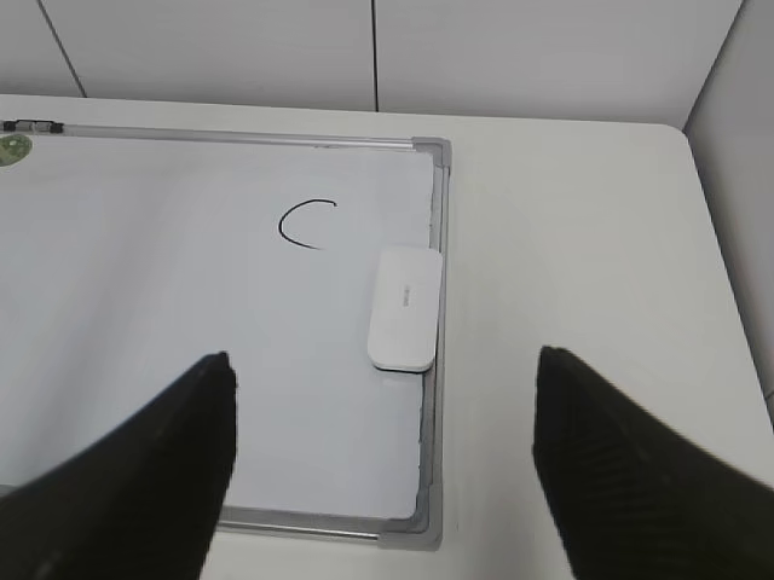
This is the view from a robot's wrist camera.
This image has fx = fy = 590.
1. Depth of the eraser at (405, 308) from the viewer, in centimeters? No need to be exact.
55 centimeters
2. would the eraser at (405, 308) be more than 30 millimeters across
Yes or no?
yes
